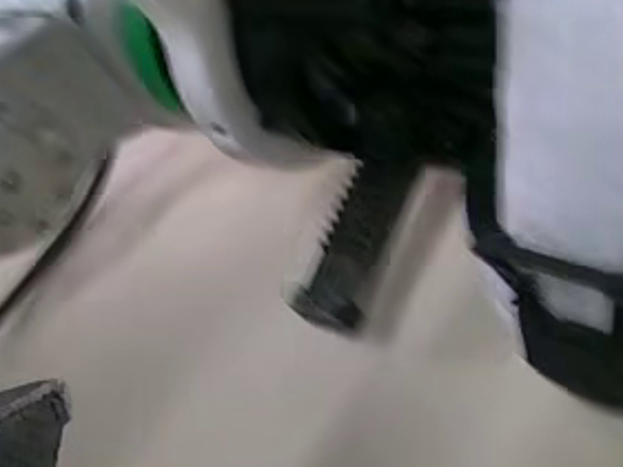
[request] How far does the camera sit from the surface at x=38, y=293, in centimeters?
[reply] About 29.2 centimeters.
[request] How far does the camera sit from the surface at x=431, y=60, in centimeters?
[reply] About 15.3 centimeters.
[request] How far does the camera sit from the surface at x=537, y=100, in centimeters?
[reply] About 10.1 centimeters.
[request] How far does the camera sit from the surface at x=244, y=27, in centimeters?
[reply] About 15.5 centimeters.
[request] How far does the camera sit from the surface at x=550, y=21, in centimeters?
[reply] About 10.1 centimeters.
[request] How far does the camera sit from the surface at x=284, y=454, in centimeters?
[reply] About 18.3 centimeters.
